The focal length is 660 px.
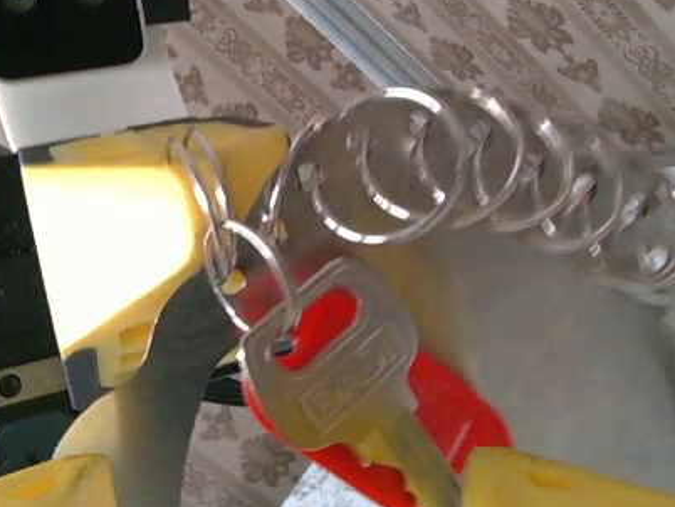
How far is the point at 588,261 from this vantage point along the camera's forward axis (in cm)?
10.9

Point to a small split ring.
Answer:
(240, 269)

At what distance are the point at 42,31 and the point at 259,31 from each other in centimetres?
62.7

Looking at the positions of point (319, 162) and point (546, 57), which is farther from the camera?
point (546, 57)

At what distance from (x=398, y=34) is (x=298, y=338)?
727 mm

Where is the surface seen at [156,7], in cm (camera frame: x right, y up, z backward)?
(-4.9, 6.7, -17.3)

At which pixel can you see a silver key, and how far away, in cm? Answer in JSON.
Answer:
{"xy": [329, 375], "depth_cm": 9.4}

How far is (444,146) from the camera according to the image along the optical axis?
9.7cm

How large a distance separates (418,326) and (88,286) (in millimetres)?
53

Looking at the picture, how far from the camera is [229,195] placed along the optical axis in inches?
3.82

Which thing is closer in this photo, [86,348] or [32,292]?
[86,348]

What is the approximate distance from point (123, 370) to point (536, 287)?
0.075 m

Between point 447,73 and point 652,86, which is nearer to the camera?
point 652,86

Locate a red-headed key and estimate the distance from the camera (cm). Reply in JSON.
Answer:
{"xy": [452, 442], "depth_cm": 10.3}

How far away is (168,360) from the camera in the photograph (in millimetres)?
105

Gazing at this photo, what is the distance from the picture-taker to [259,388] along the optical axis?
0.090 meters

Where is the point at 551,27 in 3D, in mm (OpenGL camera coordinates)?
(192, 203, -599)

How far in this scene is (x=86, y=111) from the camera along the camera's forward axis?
0.549ft

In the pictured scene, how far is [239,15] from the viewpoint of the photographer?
741 mm

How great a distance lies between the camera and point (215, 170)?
0.097 metres
